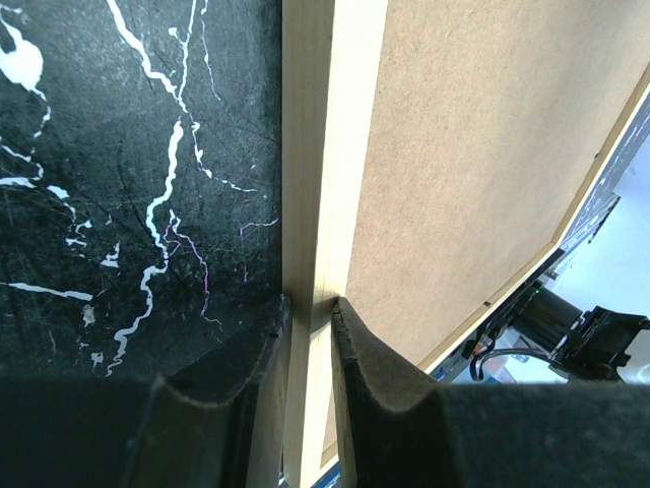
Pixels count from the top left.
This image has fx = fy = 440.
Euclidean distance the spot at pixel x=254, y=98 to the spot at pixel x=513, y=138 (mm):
157
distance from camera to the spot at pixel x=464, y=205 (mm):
213
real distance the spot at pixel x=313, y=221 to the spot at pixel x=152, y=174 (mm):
45
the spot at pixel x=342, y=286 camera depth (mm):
148
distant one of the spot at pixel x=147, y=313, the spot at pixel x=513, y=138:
spot at pixel x=513, y=138
